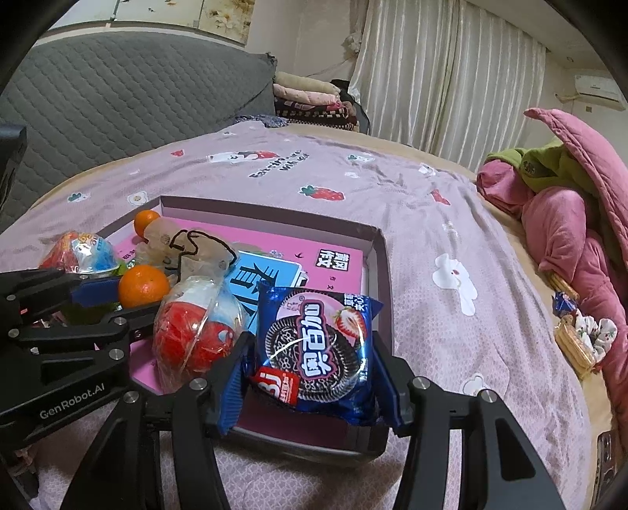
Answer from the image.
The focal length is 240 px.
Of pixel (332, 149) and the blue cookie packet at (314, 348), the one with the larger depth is pixel (332, 149).
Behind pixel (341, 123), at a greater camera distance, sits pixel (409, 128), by 48.1 cm.
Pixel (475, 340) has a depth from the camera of 17.9 cm.
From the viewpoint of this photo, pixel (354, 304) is 11.0 cm away.
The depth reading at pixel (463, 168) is 111.4 cm.
